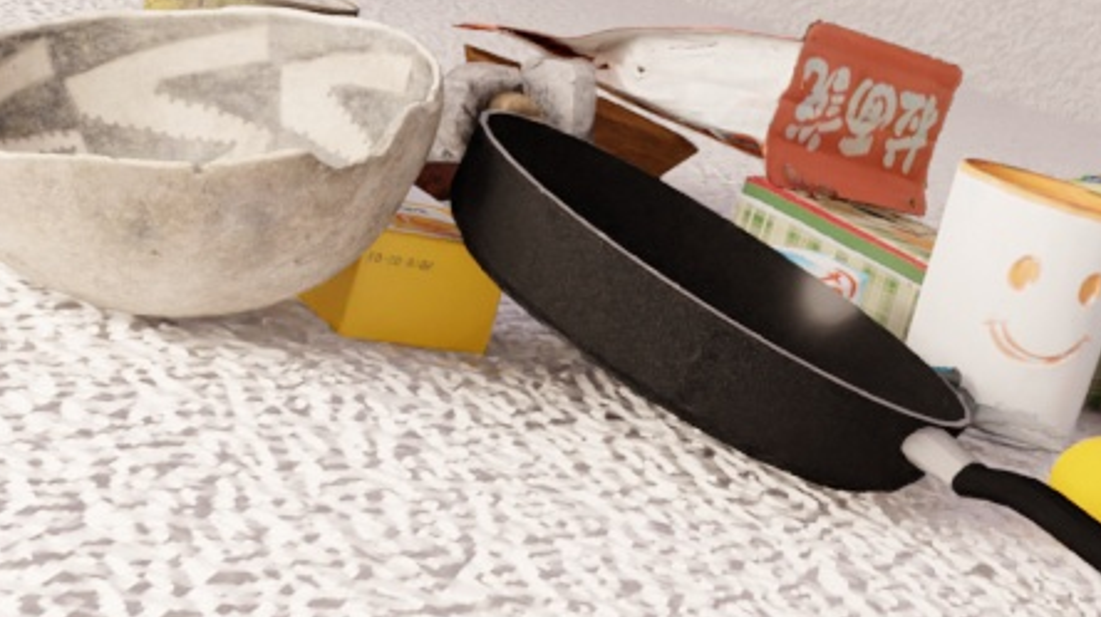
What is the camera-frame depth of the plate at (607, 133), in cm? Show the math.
Edges: (463, 49), (682, 163)
Real span across the view ~ 12.5 cm
Span in pixels = sqrt((682 - 463)**2 + (163 - 49)**2) = 247 px
Focal length ~ 2280 px
Distance = focal length * real span / span in pixels = 2280 * 12.5 / 247 = 115.4 cm
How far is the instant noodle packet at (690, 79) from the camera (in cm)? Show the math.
Edges: (460, 27), (929, 182)
Real span across the view ~ 25.6 cm
Span in pixels = sqrt((929 - 460)**2 + (182 - 27)**2) = 494 px
Distance = focal length * real span / span in pixels = 2280 * 25.6 / 494 = 118.2 cm
